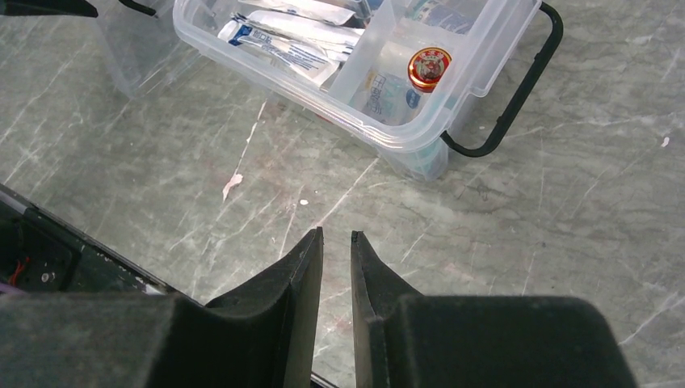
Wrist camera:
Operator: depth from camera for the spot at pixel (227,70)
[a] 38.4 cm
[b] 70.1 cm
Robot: [a] 38.4 cm
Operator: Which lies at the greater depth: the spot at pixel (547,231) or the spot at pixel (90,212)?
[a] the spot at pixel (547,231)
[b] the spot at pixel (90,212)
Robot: [b] the spot at pixel (90,212)
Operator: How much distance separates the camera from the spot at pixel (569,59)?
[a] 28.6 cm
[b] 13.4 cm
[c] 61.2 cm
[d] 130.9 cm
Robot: [a] 28.6 cm
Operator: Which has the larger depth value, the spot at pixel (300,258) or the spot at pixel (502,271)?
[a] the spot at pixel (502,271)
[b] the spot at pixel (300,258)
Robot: [a] the spot at pixel (502,271)
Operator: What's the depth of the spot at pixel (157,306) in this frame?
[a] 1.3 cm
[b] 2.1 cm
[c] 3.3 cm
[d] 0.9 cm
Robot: [c] 3.3 cm
